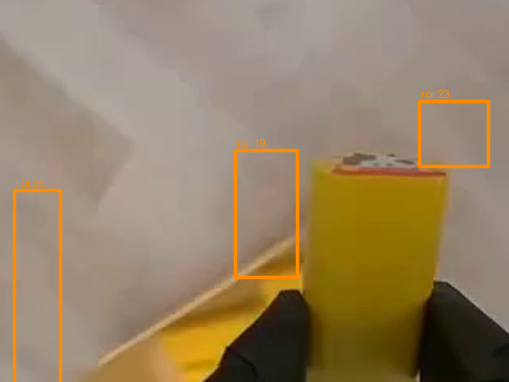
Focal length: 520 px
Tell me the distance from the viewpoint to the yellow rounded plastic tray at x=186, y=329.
307 millimeters.
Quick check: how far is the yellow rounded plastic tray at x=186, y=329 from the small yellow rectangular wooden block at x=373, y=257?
235 millimeters.
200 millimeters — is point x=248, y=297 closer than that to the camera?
No.
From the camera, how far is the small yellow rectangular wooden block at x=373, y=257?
91 millimeters.
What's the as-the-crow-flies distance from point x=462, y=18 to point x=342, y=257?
179 millimeters.
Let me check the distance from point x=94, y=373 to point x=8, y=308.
75 millimeters.
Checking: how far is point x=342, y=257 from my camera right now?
92 millimeters.
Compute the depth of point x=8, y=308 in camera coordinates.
347 millimeters.
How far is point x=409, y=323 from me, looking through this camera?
93 millimeters.
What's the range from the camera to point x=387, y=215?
88 millimeters.
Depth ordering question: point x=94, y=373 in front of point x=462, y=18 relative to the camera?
No.
